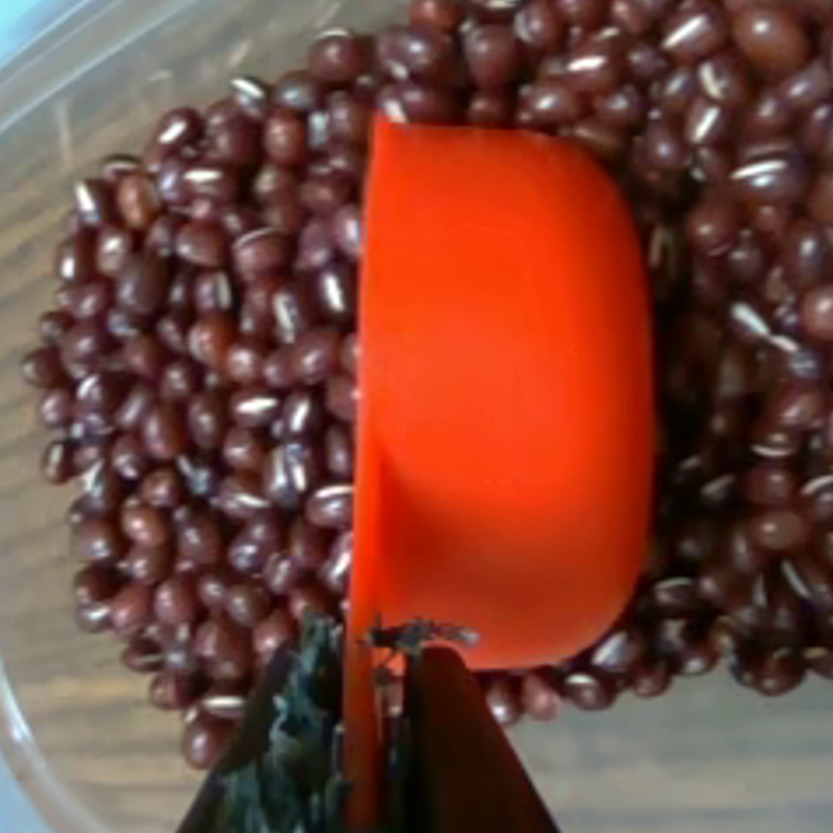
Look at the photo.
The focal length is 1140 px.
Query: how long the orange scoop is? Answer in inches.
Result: 2 in
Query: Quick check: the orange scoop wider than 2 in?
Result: no
